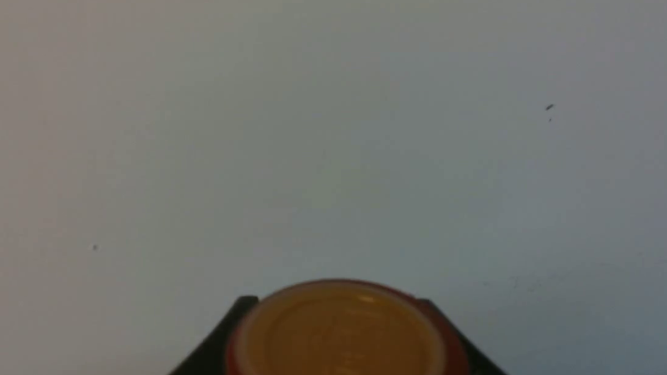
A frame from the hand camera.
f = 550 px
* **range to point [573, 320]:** 39 cm
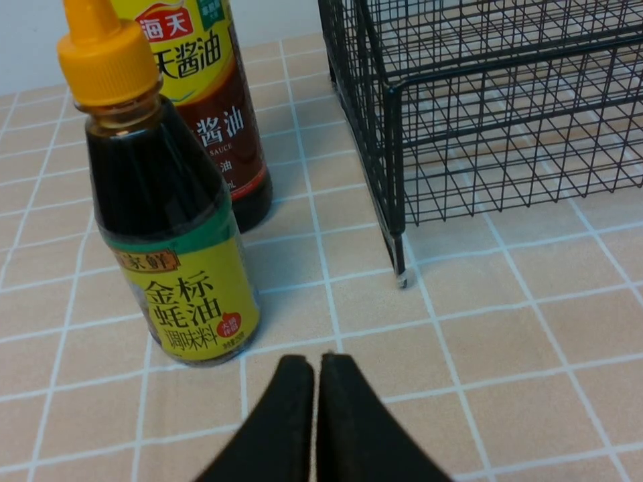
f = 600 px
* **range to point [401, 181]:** 27 cm
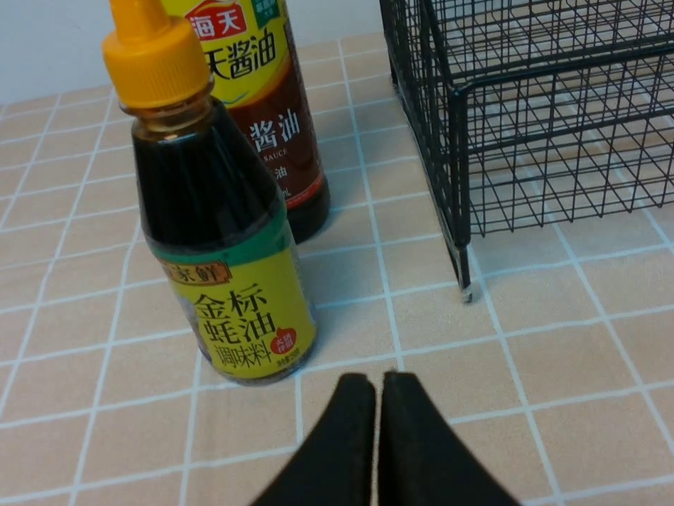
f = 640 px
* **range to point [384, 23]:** 46 cm
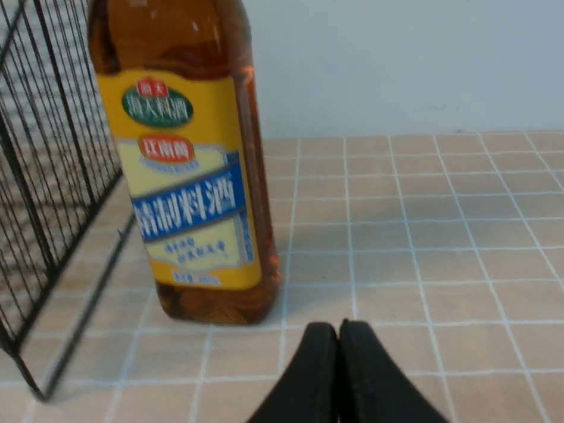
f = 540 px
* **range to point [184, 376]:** 33 cm
